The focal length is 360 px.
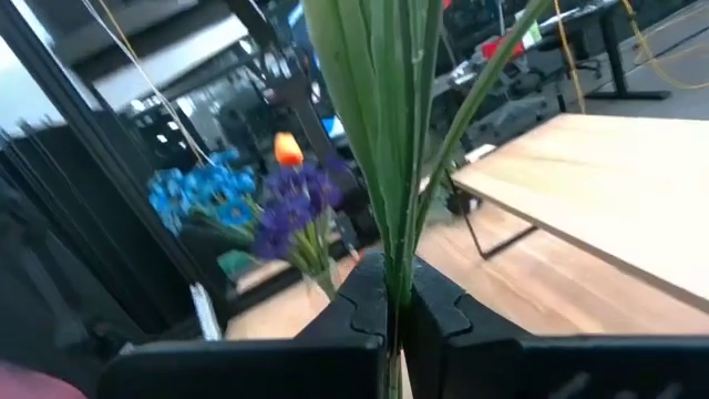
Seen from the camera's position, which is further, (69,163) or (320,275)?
(69,163)

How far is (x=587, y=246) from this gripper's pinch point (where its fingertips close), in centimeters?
23.8

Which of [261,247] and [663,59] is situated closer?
[261,247]

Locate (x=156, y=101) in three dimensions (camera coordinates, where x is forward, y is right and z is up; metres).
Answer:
(3.220, -1.857, 0.886)

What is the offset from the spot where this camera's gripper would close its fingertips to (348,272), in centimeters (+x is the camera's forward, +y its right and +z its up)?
(62.0, -3.7, -12.9)

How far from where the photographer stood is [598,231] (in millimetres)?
281

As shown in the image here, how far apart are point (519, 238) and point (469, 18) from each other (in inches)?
147.74

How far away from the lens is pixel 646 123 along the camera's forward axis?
39.1 centimetres

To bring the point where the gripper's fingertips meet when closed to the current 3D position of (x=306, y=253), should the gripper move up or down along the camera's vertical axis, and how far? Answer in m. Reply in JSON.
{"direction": "down", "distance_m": 0.044}

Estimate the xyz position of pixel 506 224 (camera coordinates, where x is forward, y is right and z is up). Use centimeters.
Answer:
(61.5, 25.0, -4.3)

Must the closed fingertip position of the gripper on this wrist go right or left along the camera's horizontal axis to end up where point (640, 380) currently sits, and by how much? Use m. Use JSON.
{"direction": "right", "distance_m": 0.018}

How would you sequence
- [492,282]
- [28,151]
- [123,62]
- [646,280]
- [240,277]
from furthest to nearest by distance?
[123,62]
[28,151]
[240,277]
[492,282]
[646,280]

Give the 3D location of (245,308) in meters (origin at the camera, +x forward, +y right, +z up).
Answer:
(0.781, -0.254, -0.239)

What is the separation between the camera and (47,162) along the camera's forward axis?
87.61 inches

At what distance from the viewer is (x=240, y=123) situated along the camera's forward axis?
350.2 centimetres

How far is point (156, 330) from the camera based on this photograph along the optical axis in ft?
8.315

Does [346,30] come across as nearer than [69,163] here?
Yes

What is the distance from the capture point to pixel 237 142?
354.0 cm

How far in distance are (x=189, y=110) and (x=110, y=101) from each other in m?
0.638

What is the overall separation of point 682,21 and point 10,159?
5691mm

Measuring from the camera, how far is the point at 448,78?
265.8 centimetres

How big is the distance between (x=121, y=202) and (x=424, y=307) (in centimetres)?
304.3

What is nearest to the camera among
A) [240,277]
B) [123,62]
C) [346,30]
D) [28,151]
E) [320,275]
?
[346,30]

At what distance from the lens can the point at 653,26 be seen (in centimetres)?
356.2

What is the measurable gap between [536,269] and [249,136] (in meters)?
3.431

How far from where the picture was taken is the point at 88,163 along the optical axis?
7.975 feet

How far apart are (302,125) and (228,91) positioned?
9.966 feet
